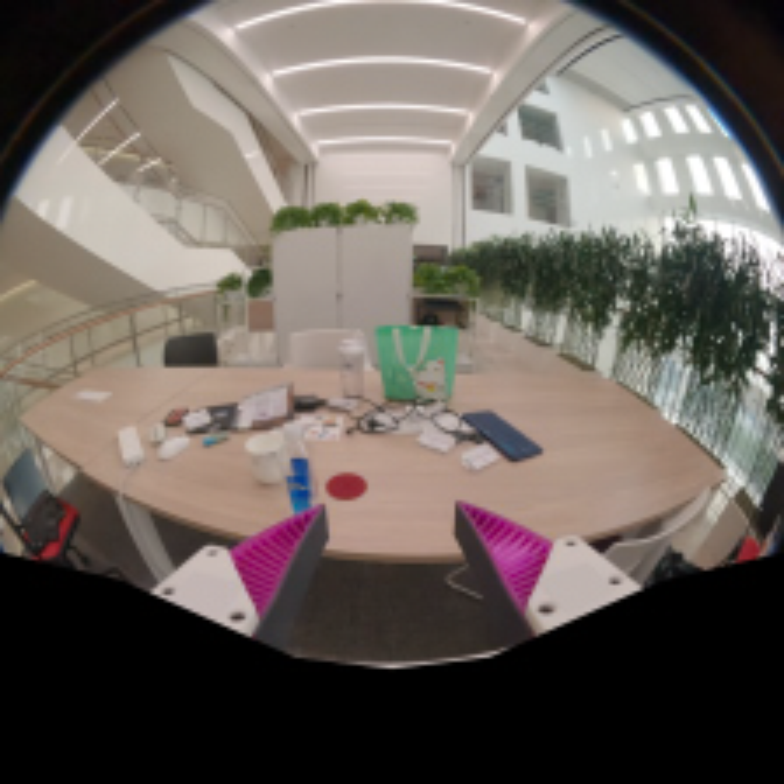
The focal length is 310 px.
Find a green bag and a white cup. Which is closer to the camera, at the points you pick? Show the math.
Green bag: pixel (414, 362), depth ~ 103.6 cm
White cup: pixel (264, 460), depth ~ 59.3 cm
Comparison: 59.3 < 103.6
Answer: white cup
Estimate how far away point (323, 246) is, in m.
2.868
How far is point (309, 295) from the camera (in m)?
3.030
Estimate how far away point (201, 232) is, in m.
3.712
